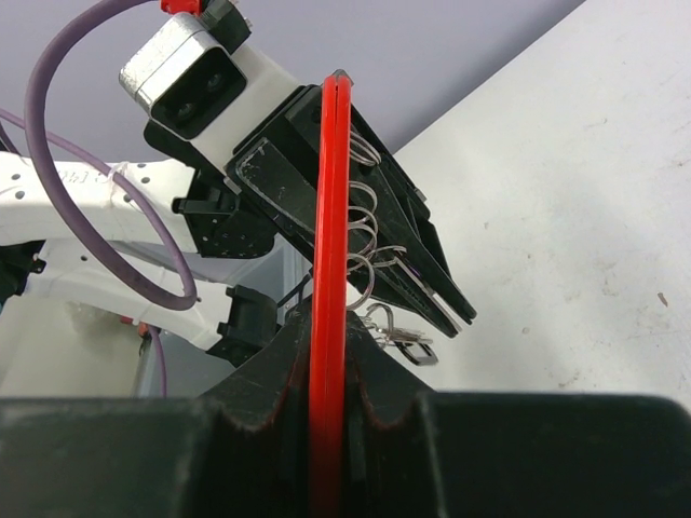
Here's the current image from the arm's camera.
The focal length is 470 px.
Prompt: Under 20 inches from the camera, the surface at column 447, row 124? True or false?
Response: False

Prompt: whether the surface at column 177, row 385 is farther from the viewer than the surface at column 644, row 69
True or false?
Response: True

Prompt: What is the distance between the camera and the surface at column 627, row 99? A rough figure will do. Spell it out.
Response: Eighteen inches

